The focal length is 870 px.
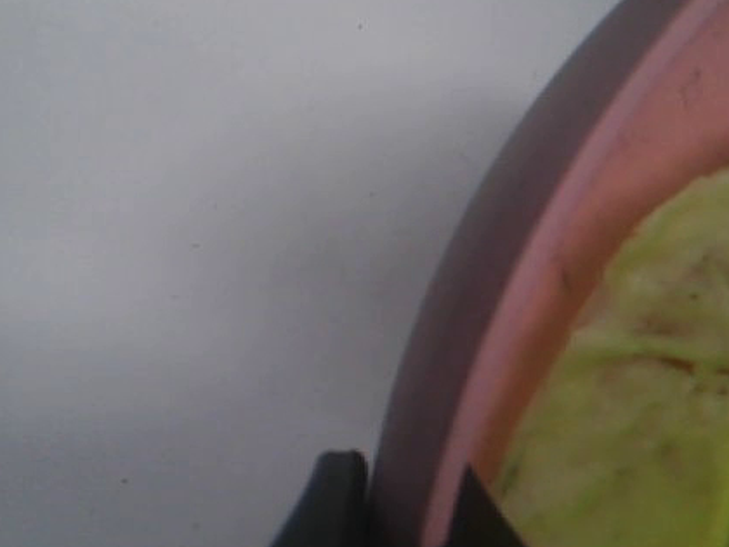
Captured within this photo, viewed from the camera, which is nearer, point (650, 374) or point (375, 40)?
point (650, 374)

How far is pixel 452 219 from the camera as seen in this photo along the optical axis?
273 mm

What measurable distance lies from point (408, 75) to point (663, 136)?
0.471 ft

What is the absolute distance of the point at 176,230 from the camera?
9.24 inches

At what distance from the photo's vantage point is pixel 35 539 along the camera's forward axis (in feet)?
0.766

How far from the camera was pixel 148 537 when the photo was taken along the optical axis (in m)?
0.248

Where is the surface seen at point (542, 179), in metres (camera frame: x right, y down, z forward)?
(0.019, -0.010, 0.092)

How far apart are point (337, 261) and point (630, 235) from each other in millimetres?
142

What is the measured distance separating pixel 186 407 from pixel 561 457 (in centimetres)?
14.7

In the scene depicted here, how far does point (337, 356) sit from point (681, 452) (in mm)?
153

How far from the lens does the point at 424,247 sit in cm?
27.1

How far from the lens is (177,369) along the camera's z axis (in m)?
0.242

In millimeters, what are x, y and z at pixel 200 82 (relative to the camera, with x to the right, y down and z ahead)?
(-43, -50, 230)

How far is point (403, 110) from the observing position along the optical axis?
25.8cm

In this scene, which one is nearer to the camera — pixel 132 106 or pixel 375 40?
pixel 132 106

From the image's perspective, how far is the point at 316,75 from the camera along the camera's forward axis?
244 millimetres

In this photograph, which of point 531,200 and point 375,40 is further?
point 375,40
